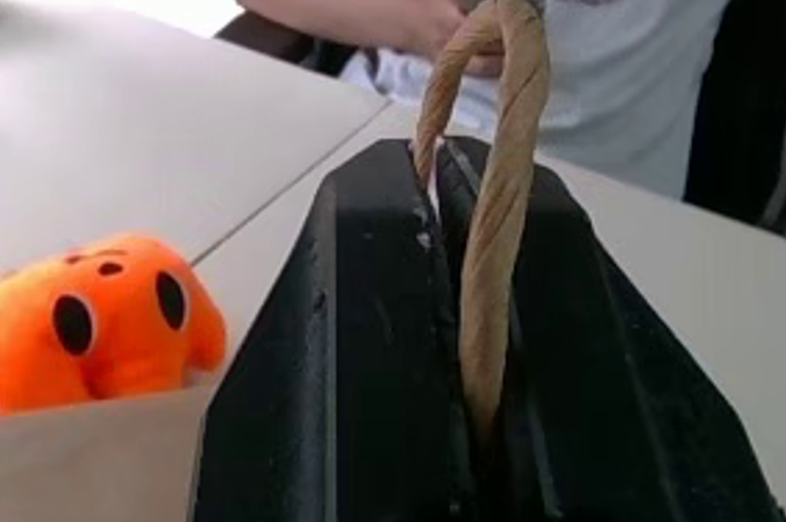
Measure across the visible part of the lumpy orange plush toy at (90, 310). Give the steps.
Actual size ≈ 5.3 cm
Endpoints: (81, 247), (104, 398)
Size in the image = √((104 - 81)² + (398 - 247)²) = 153 px
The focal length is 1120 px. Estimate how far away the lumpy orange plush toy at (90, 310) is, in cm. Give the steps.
Depth = focal length · actual size / size in the image = 1120 · 5.3 / 153 = 38.8 cm
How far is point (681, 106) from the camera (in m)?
1.090
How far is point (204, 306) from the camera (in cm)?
40.1
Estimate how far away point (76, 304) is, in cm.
37.0
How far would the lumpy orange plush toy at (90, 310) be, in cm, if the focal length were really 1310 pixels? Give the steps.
Depth = focal length · actual size / size in the image = 1310 · 5.3 / 153 = 45.4 cm
